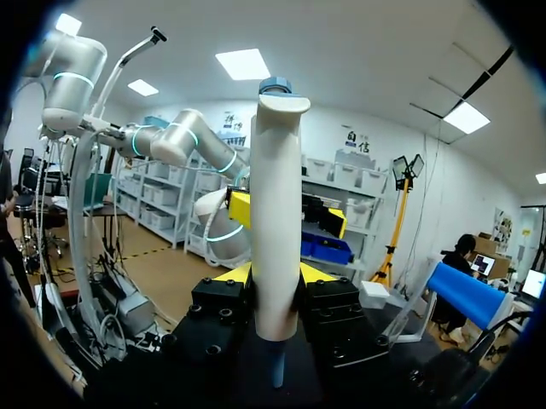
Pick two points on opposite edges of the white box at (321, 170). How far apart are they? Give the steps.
True span: about 25.5 cm
Edge pixels: (307, 167), (329, 172)
Span in the image = sqrt((329 - 307)^2 + (172 - 167)^2) = 23 px
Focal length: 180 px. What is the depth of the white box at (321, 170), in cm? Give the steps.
Depth = focal length * true span / span in the image = 180 * 25.5 / 23 = 199.6 cm
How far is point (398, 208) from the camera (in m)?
2.089
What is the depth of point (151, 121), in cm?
248.1
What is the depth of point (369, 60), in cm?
123.1
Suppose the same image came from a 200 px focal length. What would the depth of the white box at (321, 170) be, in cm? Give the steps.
Depth = focal length * true span / span in the image = 200 * 25.5 / 23 = 221.7 cm
